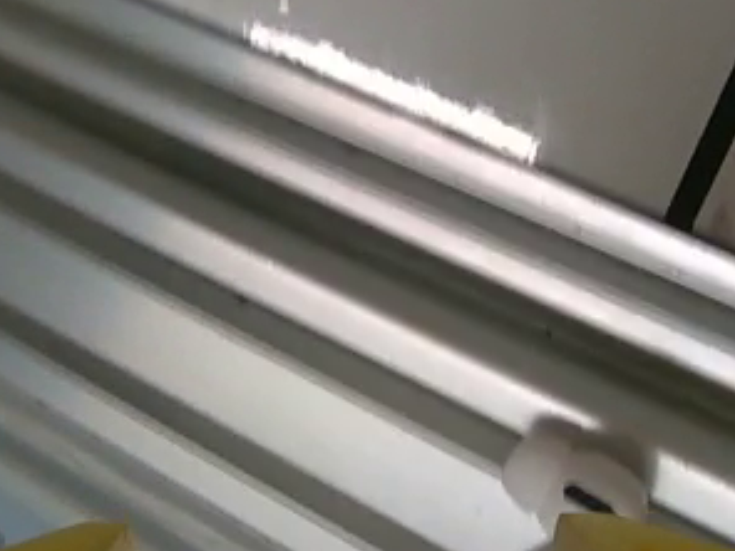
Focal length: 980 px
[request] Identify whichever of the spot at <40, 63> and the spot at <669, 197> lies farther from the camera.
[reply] spot at <40, 63>
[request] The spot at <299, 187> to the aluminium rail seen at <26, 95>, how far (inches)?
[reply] 2.4
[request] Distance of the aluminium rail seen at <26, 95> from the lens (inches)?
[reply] 7.3
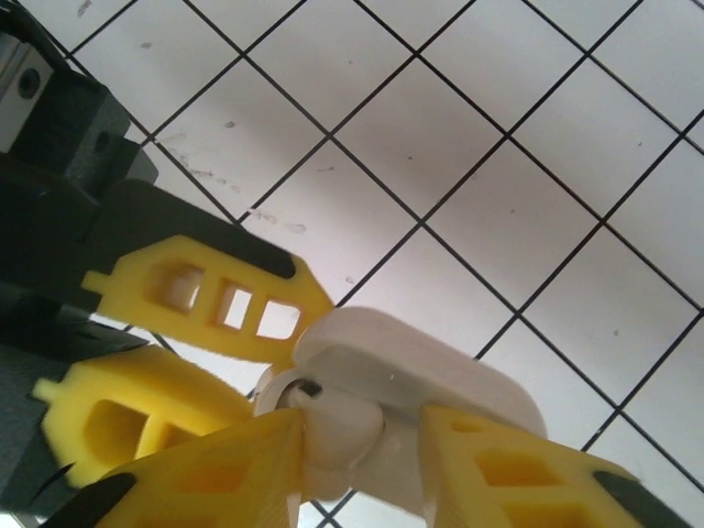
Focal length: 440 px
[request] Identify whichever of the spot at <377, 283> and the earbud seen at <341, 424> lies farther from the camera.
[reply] spot at <377, 283>
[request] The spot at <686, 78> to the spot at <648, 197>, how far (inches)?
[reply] 4.2
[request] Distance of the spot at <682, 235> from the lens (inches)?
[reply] 13.1
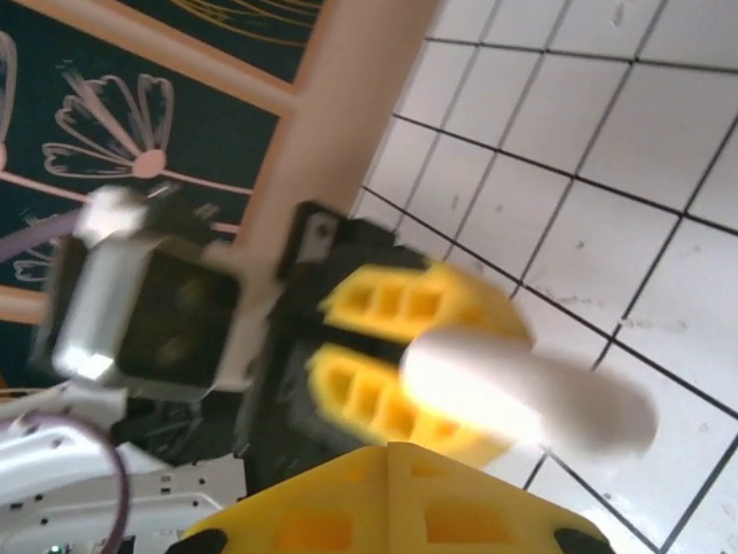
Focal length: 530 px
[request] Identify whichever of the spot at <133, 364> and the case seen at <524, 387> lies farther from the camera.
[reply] spot at <133, 364>
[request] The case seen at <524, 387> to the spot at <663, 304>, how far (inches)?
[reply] 11.7
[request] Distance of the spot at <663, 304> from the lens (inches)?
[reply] 14.1
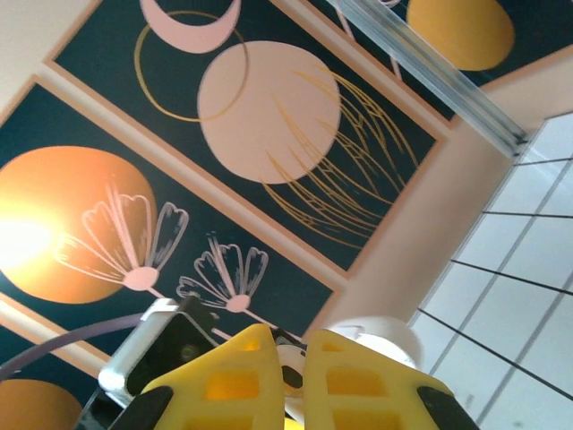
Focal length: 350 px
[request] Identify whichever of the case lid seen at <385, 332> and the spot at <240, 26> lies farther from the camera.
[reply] spot at <240, 26>
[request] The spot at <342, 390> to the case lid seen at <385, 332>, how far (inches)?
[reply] 1.9
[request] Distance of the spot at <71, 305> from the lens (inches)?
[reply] 22.8
